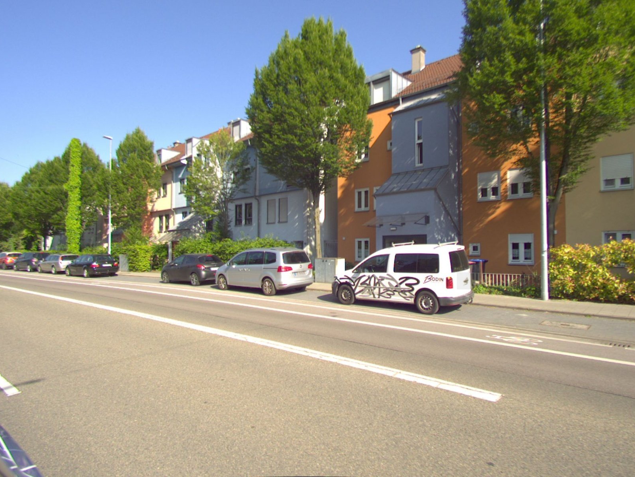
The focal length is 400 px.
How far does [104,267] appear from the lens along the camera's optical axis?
25.2 metres

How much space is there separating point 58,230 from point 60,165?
6324 millimetres

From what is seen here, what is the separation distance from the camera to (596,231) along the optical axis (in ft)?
48.9

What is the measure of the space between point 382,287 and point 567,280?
541 centimetres

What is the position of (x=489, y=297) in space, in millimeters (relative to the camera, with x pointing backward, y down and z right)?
(-13289, 1901, 5732)

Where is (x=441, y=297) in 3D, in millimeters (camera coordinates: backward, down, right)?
(-10396, 1502, 3216)

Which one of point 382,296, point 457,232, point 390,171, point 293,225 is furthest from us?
point 293,225

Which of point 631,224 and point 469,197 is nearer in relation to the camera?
point 631,224

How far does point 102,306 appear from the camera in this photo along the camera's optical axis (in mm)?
11223

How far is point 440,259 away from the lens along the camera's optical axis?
34.5ft

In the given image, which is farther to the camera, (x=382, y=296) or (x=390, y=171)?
(x=390, y=171)

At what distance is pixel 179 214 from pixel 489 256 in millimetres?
25273

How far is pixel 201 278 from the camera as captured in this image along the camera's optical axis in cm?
1795

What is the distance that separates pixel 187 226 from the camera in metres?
28.9

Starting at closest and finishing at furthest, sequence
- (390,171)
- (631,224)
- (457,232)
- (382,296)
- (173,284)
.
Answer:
(382,296) → (631,224) → (457,232) → (173,284) → (390,171)

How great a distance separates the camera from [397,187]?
18.4 metres

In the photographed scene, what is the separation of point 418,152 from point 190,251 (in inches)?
563

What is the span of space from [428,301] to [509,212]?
337 inches

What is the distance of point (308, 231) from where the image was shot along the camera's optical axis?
23.4m

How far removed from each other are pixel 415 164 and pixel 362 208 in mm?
4219

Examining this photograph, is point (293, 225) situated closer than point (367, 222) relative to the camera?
No

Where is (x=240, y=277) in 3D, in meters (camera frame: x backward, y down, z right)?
(-15.48, 1.49, -3.03)

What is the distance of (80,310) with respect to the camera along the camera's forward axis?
403 inches
